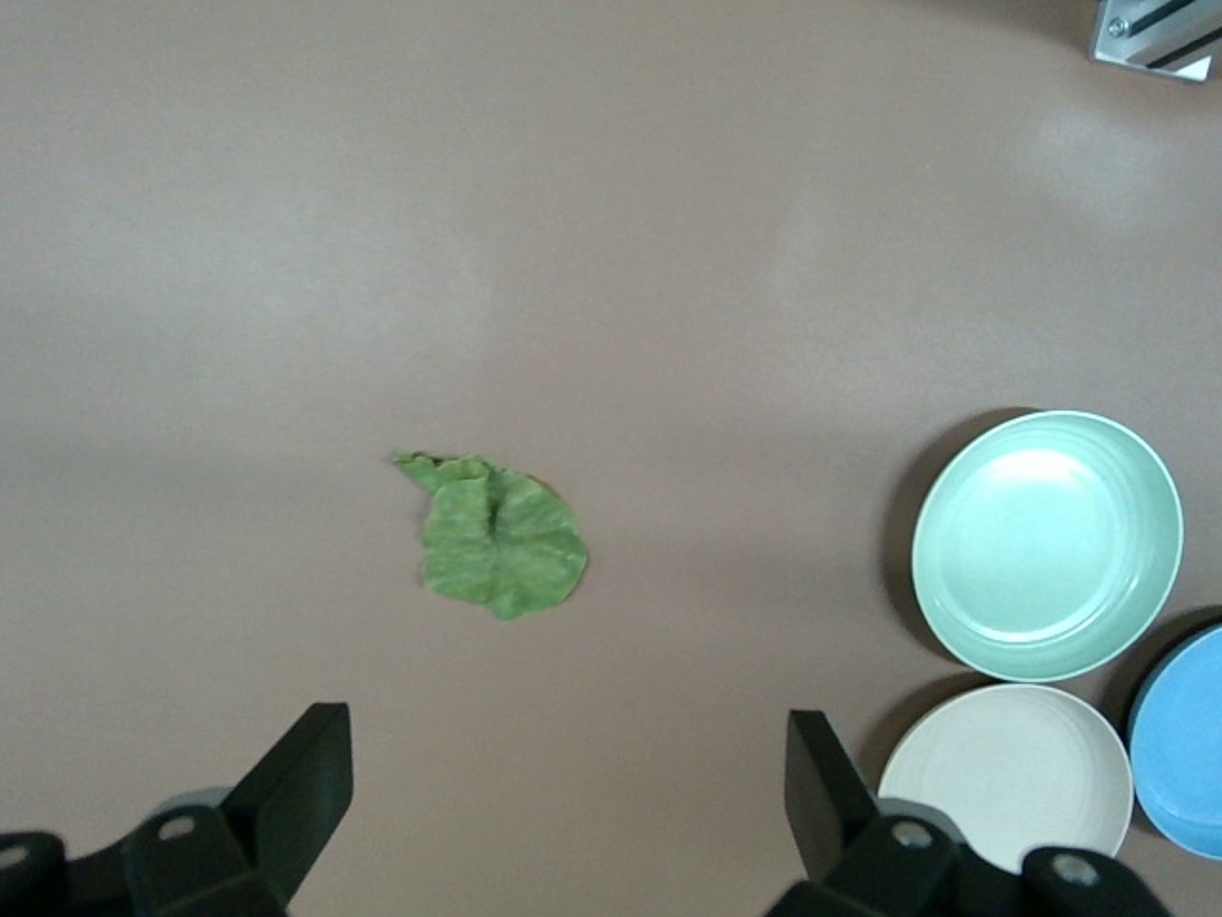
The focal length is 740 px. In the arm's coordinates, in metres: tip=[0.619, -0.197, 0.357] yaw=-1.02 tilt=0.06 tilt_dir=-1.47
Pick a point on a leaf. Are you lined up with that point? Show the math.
Leaf: pixel (506, 553)
Going straight down, the gripper lands at: (573, 497)
Offset right in the picture ≈ -0.047 m
Offset up in the picture ≈ -0.037 m
Picture right, in the arm's axes = (cos(yaw), sin(yaw)) = (cos(-1.02), sin(-1.02)) = (0.523, -0.852)
Picture up, in the arm's axes = (-sin(yaw), cos(yaw)) = (0.852, 0.523)
Move = offset right × picture right + offset up × picture up = -0.047 × (0.523, -0.852) + (-0.037) × (0.852, 0.523) = (-0.056, 0.021) m
New position = tip + move = (0.619, -0.197) + (-0.056, 0.021) = (0.563, -0.176) m
Distance to move = √((-0.056)² + 0.021²) = 0.060 m
Lined up (within 0.02 m)? 0.060 ≥ 0.02, so no
